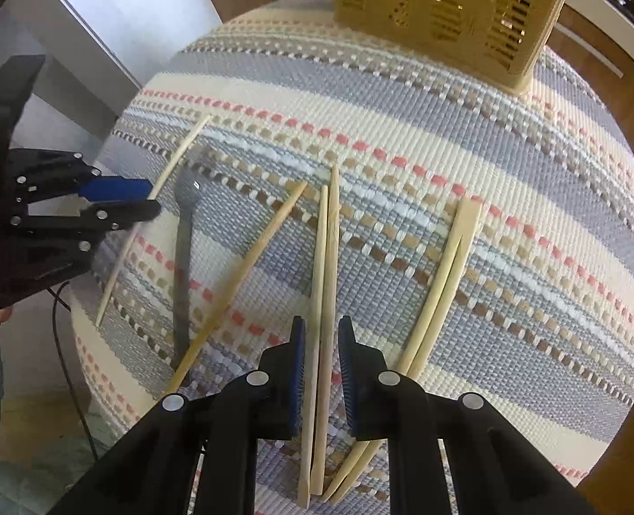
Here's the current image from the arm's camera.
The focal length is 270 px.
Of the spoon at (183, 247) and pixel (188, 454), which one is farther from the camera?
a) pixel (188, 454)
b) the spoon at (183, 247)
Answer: b) the spoon at (183, 247)
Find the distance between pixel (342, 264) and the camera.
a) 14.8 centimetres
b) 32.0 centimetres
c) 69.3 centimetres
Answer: a) 14.8 centimetres
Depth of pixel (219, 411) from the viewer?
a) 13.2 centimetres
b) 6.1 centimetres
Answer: b) 6.1 centimetres
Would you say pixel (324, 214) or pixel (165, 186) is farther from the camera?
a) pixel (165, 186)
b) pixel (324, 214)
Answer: a) pixel (165, 186)
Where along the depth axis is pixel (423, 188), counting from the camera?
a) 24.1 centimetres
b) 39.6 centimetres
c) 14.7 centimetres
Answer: c) 14.7 centimetres
